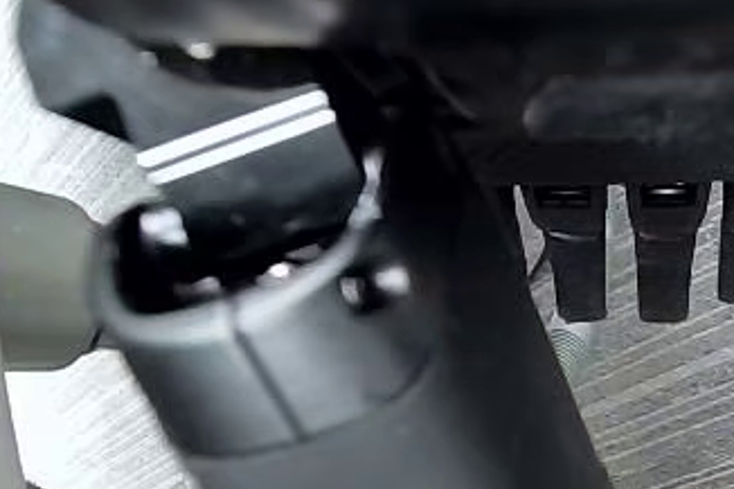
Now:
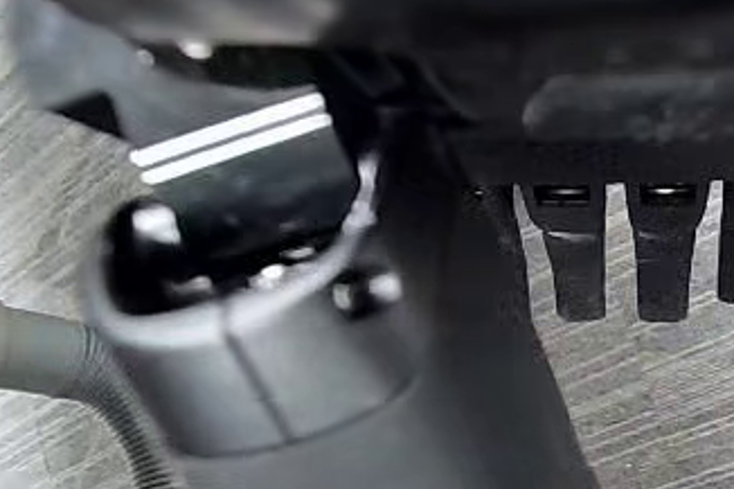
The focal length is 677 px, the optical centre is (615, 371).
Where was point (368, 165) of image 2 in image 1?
on the gripper
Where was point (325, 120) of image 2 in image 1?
on the gripper
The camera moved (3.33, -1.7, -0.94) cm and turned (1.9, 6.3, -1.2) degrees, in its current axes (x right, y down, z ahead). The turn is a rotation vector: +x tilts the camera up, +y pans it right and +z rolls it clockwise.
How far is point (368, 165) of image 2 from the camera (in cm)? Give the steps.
Same point in image 1: it moves with the camera, so can't triangulate
Depth by eye ~ 5.3 cm
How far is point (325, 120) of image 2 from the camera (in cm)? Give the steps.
Same point in image 1: it moves with the camera, so can't triangulate
Depth by eye ~ 5.1 cm
